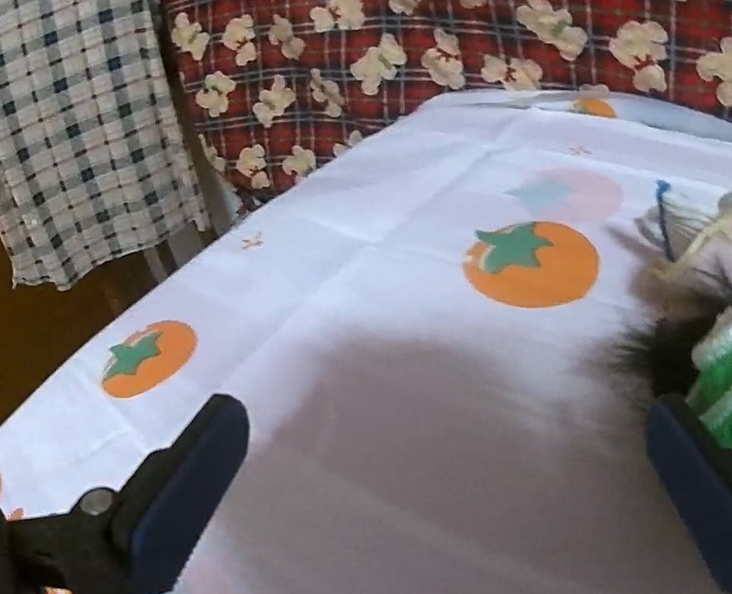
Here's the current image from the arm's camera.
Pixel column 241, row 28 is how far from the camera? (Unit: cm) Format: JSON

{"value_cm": 62.5}

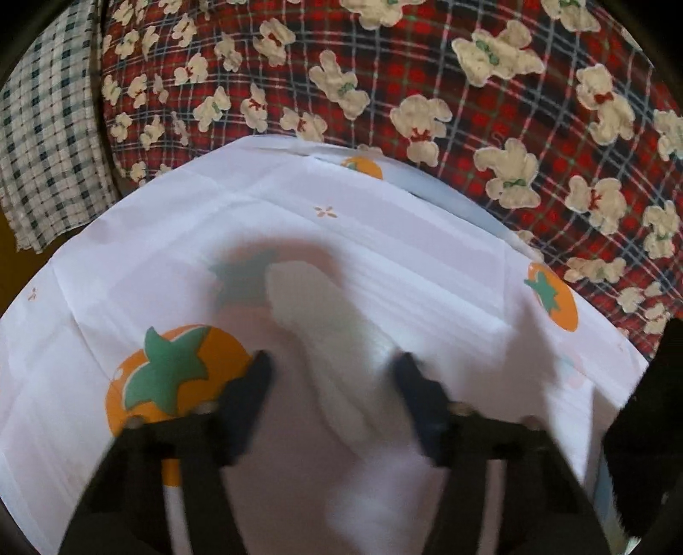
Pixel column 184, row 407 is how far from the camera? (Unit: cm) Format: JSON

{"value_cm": 10.1}

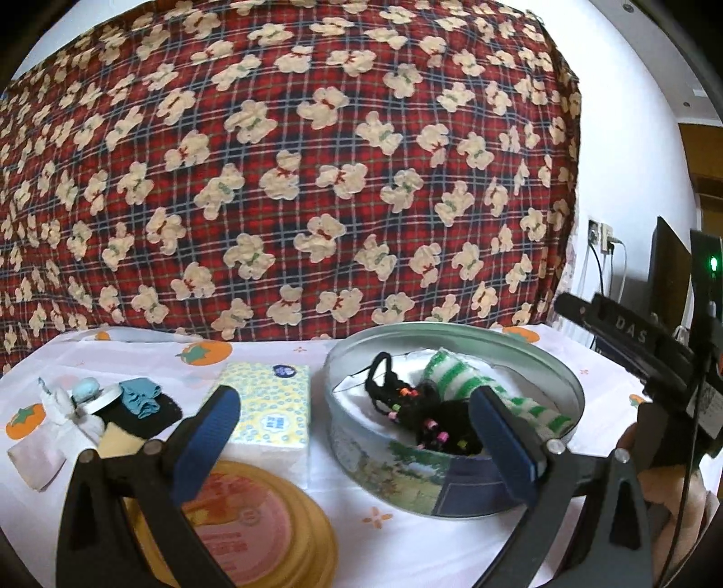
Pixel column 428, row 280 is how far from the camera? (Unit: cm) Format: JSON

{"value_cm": 47.5}

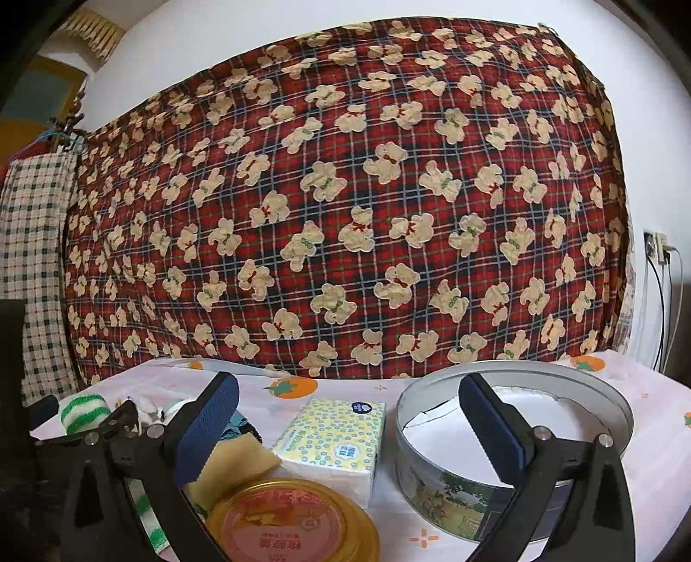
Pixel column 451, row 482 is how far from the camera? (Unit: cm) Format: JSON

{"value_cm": 13.7}

